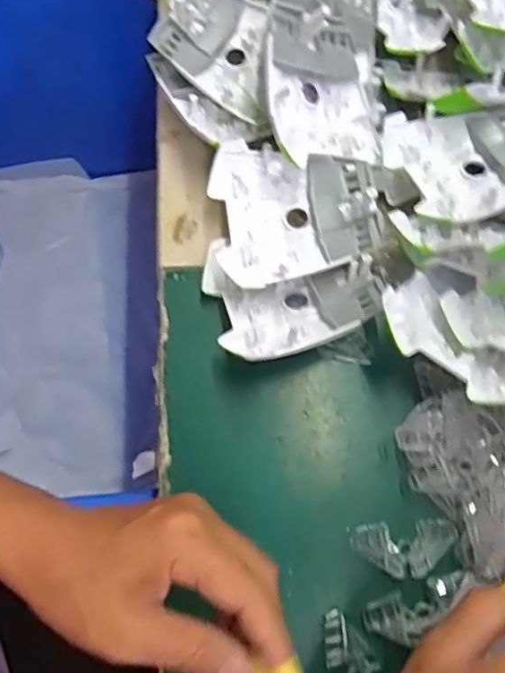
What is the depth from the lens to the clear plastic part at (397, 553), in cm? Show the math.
Edge pixels: (350, 545), (459, 536)
Physical size parallel to the image plane ≈ 6.5 cm
Size in the image = √((459 - 350)² + (545 - 536)²) = 109 px
Focal length ≈ 600 px
Depth = focal length × physical size / size in the image = 600 × 6.5 / 109 = 35.8 cm
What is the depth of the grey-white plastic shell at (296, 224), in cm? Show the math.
Edge pixels: (207, 195), (378, 195)
Physical size parallel to the image plane ≈ 11.6 cm
Size in the image = 378 - 207 = 171 px
Depth = focal length × physical size / size in the image = 600 × 11.6 / 171 = 40.7 cm
